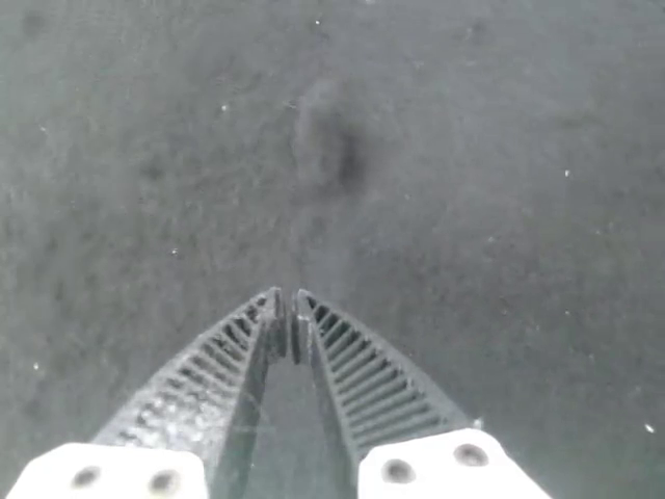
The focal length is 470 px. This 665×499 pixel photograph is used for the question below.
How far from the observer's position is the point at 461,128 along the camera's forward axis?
0.17 meters

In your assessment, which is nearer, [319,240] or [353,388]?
[353,388]

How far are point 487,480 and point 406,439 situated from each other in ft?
0.05

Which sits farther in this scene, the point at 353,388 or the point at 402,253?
the point at 402,253

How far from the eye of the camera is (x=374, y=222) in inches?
6.47

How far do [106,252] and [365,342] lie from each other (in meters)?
0.12

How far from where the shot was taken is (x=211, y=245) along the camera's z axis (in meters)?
0.17

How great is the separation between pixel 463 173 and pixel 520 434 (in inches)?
3.36

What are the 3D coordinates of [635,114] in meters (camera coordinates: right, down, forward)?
(0.104, -0.043, 0.160)

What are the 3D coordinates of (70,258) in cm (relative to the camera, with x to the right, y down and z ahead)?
(-9.6, 0.6, 17.7)

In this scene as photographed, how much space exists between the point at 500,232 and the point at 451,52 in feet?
0.23

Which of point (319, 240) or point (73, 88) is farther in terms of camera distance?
point (73, 88)

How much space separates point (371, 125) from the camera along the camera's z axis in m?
0.17

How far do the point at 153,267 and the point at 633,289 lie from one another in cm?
16.1

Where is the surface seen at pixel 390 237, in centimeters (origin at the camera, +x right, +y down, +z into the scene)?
(2.2, -0.2, 16.3)

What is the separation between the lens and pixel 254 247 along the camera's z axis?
0.17 m

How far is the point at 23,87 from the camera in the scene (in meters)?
0.20

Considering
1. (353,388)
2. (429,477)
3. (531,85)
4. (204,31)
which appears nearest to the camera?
(429,477)

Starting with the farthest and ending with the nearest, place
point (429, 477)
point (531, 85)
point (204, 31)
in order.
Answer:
point (204, 31) > point (531, 85) > point (429, 477)

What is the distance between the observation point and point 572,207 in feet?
0.51

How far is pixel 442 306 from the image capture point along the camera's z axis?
0.16m

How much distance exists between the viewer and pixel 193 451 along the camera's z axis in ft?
0.26

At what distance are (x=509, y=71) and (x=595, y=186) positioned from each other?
0.05 metres
